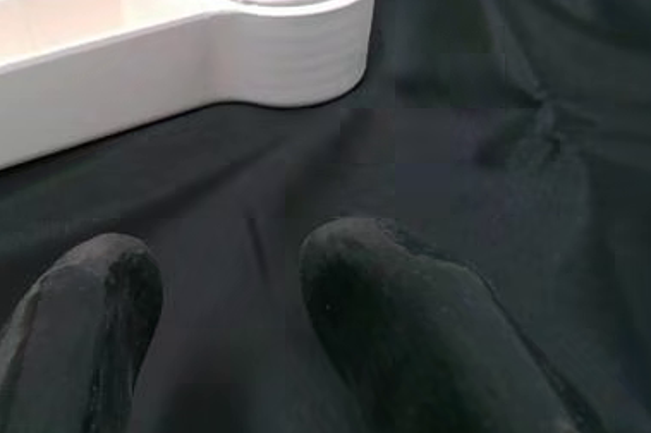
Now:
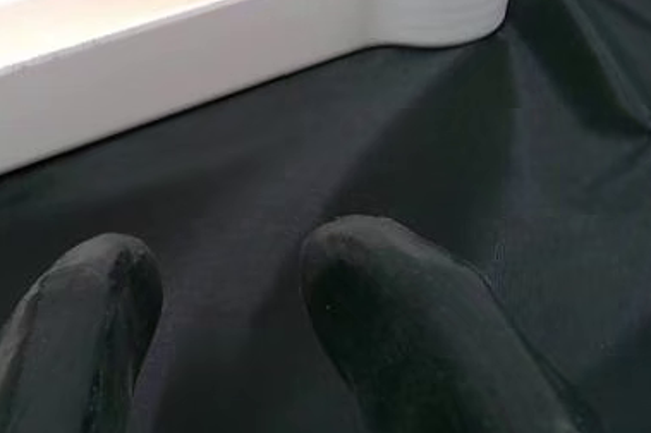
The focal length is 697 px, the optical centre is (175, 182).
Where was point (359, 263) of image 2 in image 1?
on the gripper
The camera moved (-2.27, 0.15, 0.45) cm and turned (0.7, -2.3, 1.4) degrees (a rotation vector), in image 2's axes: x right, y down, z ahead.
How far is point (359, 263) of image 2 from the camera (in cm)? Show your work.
In image 1: it moves with the camera, so can't triangulate
Depth by eye: about 8.2 cm
